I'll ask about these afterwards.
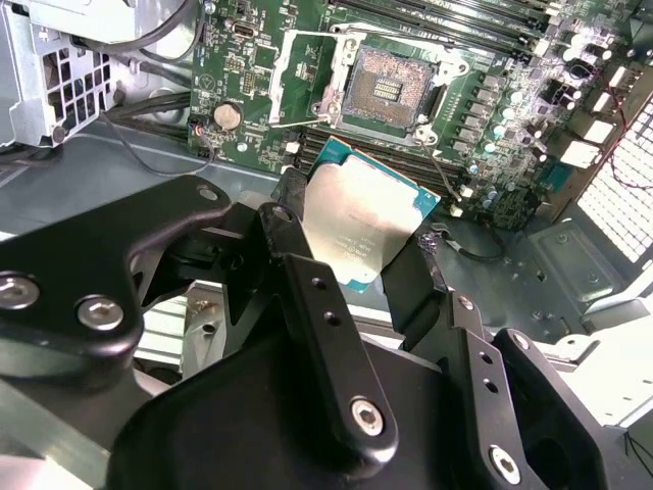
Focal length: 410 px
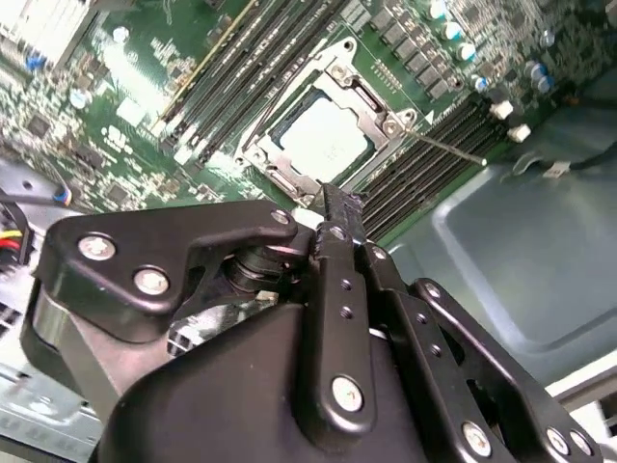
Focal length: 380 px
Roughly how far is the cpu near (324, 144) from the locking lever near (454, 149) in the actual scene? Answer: approx. 0.083 meters
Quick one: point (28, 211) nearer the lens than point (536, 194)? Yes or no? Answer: no
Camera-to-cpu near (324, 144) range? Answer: approx. 0.232 meters
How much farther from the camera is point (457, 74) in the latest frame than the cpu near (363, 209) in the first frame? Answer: 0.081 meters
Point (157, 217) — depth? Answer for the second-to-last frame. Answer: approx. 0.087 meters
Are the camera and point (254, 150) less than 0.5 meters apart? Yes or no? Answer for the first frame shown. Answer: yes
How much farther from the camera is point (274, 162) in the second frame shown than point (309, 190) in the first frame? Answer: 0.103 meters
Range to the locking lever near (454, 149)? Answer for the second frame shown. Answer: approx. 0.239 meters
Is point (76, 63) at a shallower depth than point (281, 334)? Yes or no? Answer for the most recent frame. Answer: no
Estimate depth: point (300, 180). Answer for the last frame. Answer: approx. 0.246 meters
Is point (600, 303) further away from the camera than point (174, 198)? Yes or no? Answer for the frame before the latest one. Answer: yes
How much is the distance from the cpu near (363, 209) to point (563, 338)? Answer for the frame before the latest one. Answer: approx. 0.180 meters
